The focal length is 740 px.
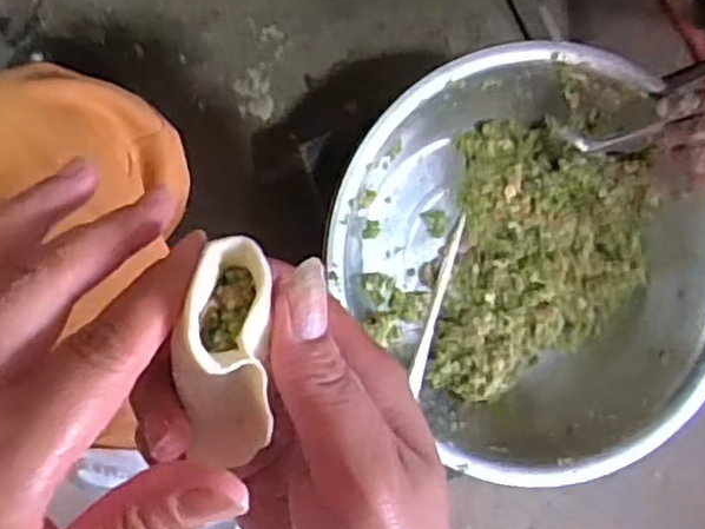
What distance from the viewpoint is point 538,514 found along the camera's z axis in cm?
104.9

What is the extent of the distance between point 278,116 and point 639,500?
69.8cm

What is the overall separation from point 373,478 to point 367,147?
41.1 cm

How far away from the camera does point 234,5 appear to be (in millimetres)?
903

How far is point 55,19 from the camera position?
0.84m

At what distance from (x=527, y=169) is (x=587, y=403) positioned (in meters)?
0.21

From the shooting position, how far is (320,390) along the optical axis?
204mm

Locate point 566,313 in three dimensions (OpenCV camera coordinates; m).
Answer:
(0.180, 0.042, 0.717)

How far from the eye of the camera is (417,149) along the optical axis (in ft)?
2.18

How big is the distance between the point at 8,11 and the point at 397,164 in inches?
17.40

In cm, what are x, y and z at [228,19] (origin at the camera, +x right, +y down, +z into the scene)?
(-15.9, -30.6, 90.1)

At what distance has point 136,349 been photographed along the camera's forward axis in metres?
0.18

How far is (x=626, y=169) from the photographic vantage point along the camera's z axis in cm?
70.7

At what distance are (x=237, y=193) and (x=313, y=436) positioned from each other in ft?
2.36

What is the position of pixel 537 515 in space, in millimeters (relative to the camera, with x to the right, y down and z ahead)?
(224, 323, 1048)

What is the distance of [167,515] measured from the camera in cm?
17.9

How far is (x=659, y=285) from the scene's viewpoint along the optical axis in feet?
2.37
